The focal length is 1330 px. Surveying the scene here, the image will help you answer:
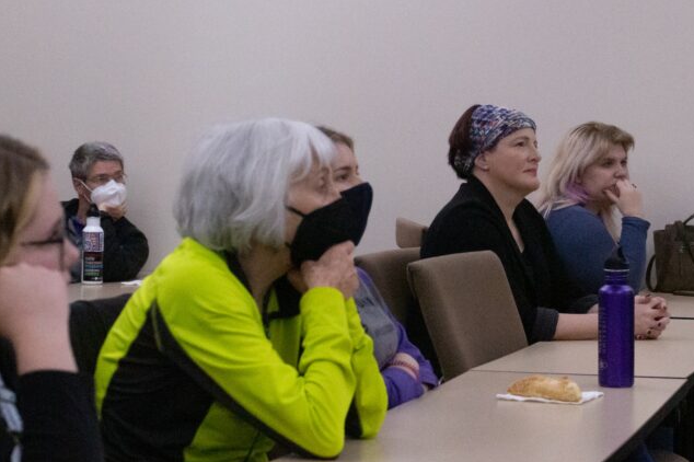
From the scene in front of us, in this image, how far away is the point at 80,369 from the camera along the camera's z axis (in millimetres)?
2179

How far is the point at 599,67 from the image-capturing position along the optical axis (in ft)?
16.9

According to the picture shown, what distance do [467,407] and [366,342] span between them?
353 mm

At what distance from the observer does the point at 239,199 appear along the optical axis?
214 centimetres

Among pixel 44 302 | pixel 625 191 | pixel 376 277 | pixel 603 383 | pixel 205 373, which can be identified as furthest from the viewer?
pixel 625 191

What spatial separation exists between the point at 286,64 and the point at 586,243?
170cm

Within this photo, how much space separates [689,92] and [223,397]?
344 cm

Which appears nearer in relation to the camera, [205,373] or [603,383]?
[205,373]

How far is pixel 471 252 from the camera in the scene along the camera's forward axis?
3.62 metres

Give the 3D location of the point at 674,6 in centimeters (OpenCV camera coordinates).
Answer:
(126, -86, 509)

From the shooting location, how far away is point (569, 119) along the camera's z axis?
5.19 m

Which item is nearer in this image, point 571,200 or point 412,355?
point 412,355

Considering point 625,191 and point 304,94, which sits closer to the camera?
point 625,191

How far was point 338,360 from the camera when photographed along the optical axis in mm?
2147

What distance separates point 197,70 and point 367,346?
345 centimetres

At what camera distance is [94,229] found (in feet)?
16.6

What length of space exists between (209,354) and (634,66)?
135 inches

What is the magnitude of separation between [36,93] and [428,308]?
3.11m

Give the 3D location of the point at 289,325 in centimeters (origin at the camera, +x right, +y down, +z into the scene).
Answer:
(-10, 16, 230)

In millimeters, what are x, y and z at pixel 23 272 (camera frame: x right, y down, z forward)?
(-343, 43, 1418)

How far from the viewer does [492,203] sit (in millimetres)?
3940

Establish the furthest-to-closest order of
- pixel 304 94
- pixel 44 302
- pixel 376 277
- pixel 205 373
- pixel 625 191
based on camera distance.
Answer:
pixel 304 94, pixel 625 191, pixel 376 277, pixel 205 373, pixel 44 302

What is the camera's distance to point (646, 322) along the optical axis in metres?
3.60
